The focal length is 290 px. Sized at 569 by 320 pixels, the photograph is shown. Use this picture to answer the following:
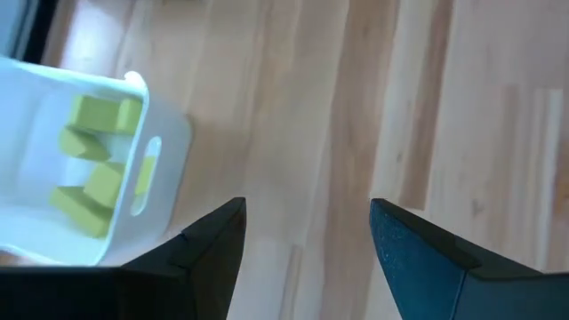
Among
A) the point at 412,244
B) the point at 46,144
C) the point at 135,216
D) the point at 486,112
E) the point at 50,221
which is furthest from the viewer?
the point at 46,144

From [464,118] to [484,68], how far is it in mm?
46

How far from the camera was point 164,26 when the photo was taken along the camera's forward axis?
29.3 cm

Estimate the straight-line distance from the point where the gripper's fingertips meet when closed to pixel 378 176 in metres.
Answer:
0.147

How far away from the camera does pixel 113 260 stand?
0.268 metres

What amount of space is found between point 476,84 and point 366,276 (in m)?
0.182

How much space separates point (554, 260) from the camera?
0.212 m

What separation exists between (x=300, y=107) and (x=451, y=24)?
0.148 meters

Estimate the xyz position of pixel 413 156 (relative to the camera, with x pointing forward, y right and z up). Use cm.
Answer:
(23.8, 10.5, 0.5)

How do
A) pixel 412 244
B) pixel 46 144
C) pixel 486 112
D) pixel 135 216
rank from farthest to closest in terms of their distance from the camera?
pixel 46 144 > pixel 486 112 > pixel 135 216 > pixel 412 244

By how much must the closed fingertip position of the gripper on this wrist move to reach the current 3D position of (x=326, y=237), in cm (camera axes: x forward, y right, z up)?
(13.1, 2.4, -4.4)

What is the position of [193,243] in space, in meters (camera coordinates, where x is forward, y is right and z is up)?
(0.069, -0.022, -0.019)

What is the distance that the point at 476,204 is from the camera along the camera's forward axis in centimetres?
22.5

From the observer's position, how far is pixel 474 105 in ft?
0.770

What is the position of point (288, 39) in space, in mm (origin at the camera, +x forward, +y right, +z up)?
(269, 2, 115)

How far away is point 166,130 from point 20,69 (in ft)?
0.506

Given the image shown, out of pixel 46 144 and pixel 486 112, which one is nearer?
pixel 486 112

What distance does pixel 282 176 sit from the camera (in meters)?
0.254

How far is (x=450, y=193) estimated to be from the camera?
0.229m

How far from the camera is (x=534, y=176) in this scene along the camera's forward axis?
0.221 meters

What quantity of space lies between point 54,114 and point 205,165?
0.177 meters

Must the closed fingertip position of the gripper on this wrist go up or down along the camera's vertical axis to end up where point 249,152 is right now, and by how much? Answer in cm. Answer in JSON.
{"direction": "up", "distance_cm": 2.8}

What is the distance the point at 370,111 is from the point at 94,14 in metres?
0.310

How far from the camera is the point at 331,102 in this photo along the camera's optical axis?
255 mm

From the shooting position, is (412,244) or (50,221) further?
(50,221)

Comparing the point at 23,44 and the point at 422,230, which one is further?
the point at 23,44

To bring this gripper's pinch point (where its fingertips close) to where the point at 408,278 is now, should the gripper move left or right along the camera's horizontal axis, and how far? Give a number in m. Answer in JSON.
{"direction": "right", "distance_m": 0.025}
